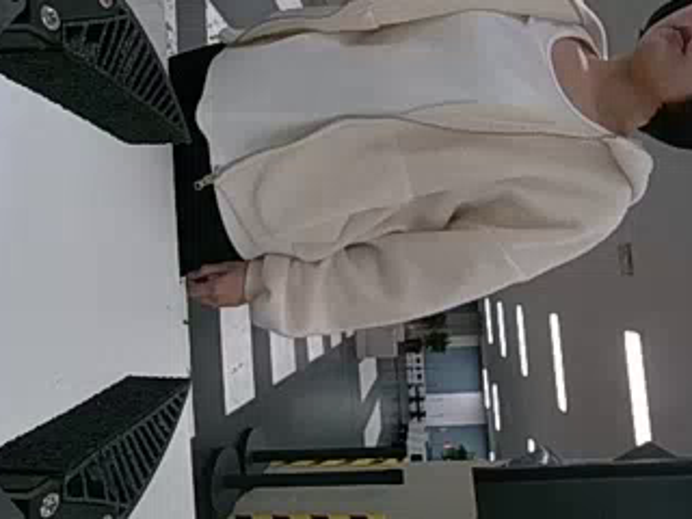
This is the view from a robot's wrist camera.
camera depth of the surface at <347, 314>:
0.71 meters
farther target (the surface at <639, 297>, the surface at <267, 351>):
The surface at <639, 297>
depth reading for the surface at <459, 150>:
0.60 meters
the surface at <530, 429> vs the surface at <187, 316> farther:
The surface at <530, 429>
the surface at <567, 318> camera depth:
5.50 meters
